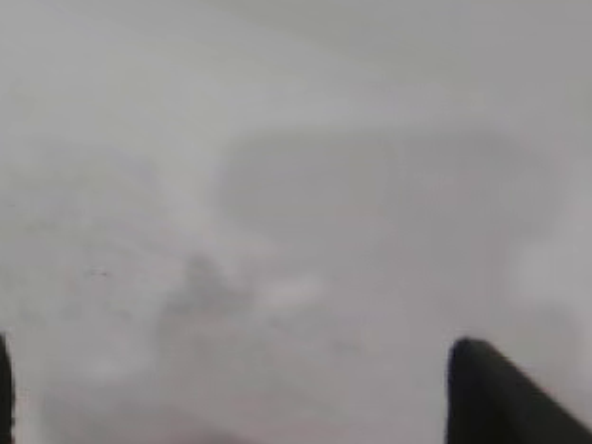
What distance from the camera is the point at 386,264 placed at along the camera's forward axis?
0.24 metres

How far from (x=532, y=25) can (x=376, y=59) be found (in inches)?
1.52

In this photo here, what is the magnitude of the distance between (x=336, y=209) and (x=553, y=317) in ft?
0.19

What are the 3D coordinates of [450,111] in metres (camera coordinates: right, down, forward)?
(0.038, -0.028, 0.242)

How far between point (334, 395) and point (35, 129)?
10.3 centimetres

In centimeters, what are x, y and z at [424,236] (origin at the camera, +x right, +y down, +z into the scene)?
(3.1, 0.3, 24.1)

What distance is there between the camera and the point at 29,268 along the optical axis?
0.822 ft

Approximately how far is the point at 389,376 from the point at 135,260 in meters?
0.07

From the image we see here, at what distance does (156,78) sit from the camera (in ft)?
0.82

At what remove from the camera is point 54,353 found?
9.80 inches

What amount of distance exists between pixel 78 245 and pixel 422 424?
3.78 inches

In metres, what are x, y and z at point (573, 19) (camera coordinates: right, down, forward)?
(0.068, -0.050, 0.241)

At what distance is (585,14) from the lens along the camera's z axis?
0.789 feet

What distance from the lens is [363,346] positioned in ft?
0.79

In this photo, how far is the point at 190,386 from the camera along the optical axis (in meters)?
0.24

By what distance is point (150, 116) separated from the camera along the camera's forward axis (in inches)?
9.82

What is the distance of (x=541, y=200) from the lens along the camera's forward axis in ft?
0.79

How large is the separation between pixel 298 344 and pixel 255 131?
0.05 metres
